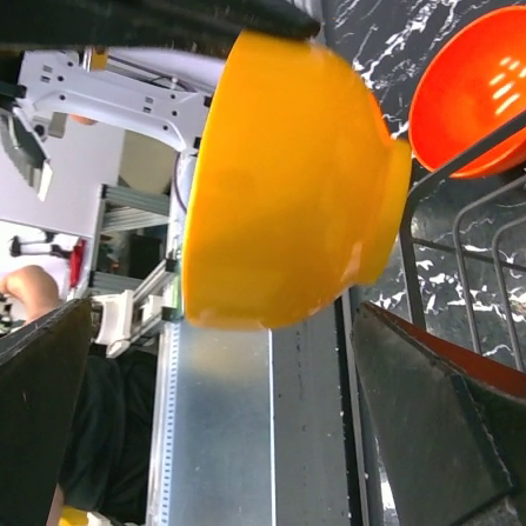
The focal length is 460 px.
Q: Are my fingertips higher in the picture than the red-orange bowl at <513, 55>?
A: no
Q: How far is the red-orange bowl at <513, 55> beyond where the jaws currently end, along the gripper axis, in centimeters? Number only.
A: 21.6
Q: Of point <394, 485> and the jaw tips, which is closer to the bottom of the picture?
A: point <394, 485>
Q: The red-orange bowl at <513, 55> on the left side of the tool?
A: no
